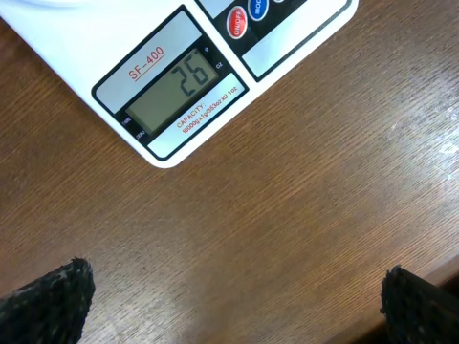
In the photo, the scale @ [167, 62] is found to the left of the gripper.
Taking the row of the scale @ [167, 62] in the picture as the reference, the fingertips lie below it.
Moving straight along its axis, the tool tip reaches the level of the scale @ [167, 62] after 4 inches.
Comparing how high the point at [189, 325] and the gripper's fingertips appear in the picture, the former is lower.
